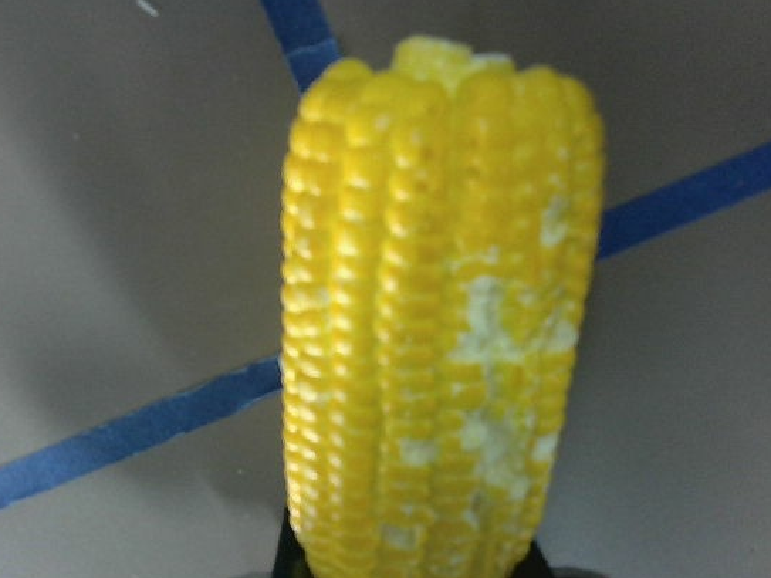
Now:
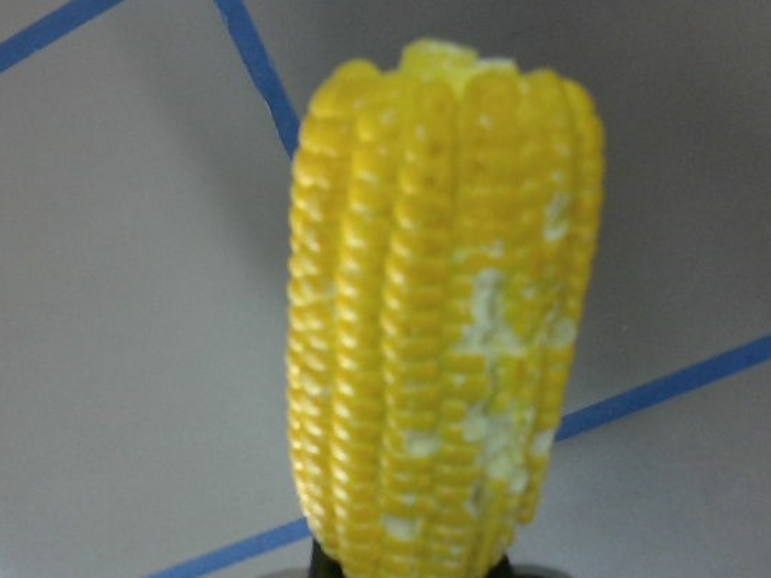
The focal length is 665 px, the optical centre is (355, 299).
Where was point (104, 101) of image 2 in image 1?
out of view
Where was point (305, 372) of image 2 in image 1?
moved
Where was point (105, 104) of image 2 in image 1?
out of view
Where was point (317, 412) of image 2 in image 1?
moved
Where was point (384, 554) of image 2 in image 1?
moved
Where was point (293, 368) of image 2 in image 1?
moved
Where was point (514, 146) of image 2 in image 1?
moved
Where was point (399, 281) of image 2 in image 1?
moved
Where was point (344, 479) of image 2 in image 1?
moved
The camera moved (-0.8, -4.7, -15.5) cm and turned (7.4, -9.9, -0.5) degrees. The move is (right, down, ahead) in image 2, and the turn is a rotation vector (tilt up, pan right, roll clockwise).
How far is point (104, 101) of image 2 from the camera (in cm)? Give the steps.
In image 1: out of view, so can't triangulate
Depth ≈ 27.1 cm
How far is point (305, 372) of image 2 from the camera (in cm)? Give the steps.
In image 1: it moved, so can't triangulate
Depth ≈ 14.4 cm
